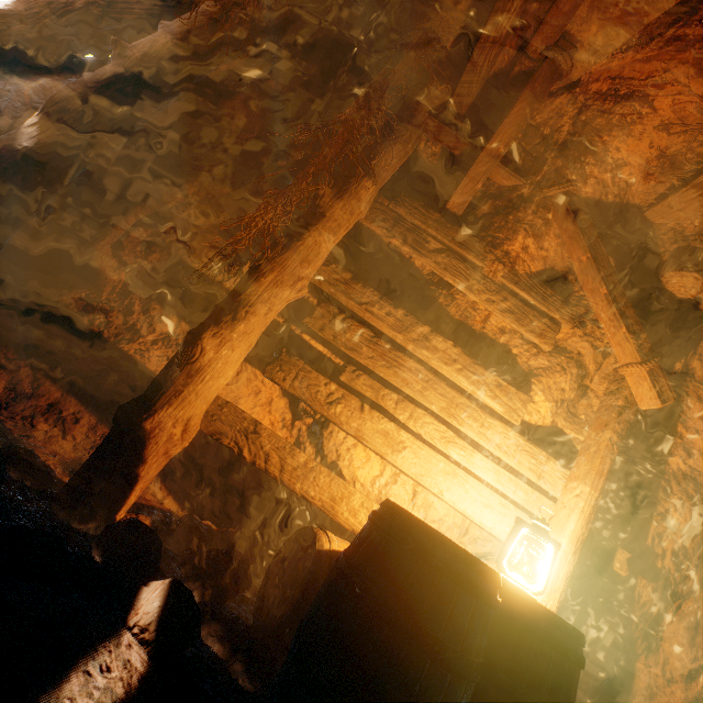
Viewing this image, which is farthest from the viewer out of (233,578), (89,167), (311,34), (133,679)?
(311,34)

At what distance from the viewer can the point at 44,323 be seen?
2.66 m

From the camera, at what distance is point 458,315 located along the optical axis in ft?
9.88

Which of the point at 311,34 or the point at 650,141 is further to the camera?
the point at 311,34

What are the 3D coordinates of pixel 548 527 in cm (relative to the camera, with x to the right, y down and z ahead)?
(112, 100, 199)

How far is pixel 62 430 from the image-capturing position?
2574 millimetres

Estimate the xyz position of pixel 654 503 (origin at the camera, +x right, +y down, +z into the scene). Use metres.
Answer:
(2.56, 1.29, 2.97)

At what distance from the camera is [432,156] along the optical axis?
133 inches

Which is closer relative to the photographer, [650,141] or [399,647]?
[399,647]

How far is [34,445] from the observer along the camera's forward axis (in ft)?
7.79

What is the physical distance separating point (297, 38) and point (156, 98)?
137 cm

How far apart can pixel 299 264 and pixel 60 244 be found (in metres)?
2.00

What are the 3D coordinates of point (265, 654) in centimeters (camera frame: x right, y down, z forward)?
(-43, 150, 175)

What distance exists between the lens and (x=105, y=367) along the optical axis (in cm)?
272

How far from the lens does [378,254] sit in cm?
323

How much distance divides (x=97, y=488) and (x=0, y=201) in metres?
2.08

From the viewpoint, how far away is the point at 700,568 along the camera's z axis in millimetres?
3014

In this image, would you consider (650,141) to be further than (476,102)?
No

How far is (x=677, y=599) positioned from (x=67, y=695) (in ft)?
13.8

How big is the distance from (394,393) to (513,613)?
1424mm

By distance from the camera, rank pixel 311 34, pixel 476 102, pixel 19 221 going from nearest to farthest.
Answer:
pixel 19 221, pixel 476 102, pixel 311 34

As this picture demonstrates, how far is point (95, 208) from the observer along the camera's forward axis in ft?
9.34

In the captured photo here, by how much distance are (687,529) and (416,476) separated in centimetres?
243
